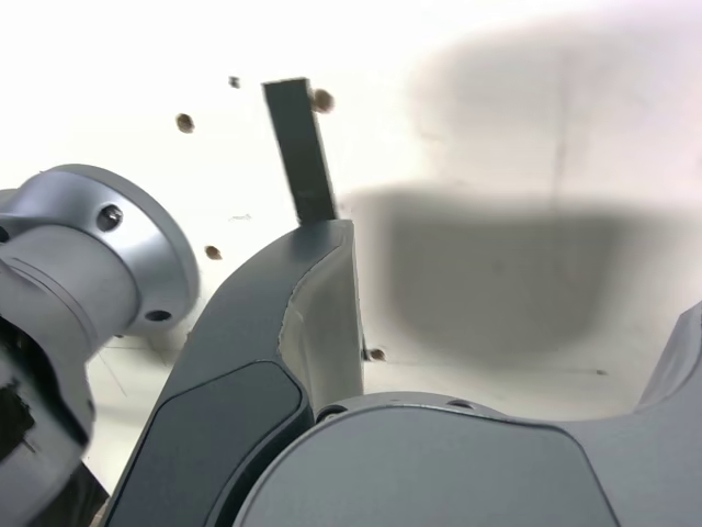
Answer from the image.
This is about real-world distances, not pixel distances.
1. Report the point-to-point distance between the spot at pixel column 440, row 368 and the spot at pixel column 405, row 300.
about 4.8 cm
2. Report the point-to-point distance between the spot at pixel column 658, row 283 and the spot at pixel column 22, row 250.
about 27.3 cm
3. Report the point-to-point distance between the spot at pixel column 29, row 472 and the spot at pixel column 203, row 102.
about 16.2 cm
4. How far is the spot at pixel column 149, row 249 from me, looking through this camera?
about 21.3 cm
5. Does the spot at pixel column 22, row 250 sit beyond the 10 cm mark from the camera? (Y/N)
Y
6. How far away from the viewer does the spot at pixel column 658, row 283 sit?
about 17.7 cm
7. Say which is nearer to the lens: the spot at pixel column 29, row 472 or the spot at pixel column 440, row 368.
the spot at pixel column 29, row 472
